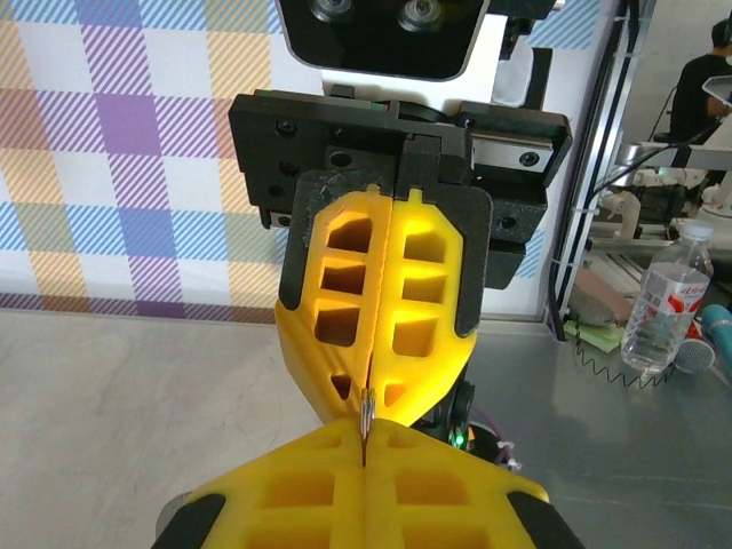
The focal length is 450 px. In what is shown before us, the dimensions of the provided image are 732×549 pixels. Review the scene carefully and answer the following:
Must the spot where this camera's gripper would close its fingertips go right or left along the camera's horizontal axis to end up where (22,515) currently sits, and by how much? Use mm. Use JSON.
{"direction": "left", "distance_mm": 324}

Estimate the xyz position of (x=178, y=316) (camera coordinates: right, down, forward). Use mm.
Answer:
(-334, 74, 829)

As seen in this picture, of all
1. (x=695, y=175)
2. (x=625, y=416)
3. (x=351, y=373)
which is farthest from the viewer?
(x=695, y=175)

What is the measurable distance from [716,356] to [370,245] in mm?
822

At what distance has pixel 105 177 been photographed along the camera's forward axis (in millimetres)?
718

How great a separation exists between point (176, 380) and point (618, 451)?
565mm

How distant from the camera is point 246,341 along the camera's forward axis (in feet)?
2.282

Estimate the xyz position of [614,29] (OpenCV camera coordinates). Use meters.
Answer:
(0.335, -0.324, 0.583)

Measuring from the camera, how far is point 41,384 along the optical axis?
0.587 meters

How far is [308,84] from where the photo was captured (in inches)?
25.31

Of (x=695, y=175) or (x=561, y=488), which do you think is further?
(x=695, y=175)

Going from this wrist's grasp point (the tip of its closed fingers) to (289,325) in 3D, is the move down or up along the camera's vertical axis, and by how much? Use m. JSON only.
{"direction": "up", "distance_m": 0.023}

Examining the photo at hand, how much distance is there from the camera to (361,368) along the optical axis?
4.09 inches

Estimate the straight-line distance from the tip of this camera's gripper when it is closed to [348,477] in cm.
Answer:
2.5

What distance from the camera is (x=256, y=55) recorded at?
0.628 meters

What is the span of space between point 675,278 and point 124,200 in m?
0.831

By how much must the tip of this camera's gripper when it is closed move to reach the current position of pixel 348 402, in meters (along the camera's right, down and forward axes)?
(-0.003, -0.007, 0.009)

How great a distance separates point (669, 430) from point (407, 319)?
615 millimetres

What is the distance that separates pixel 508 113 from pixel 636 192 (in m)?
1.159

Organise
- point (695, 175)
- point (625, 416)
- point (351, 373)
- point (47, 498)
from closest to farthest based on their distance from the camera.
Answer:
point (351, 373) < point (47, 498) < point (625, 416) < point (695, 175)

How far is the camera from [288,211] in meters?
0.159

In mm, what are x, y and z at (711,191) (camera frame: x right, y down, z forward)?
(886, -213, 1117)

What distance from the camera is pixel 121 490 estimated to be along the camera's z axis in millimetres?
456

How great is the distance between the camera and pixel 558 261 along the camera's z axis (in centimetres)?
71.9

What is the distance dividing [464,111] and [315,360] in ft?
0.297

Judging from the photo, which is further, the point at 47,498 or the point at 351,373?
the point at 47,498

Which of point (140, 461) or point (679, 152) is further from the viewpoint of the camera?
point (679, 152)
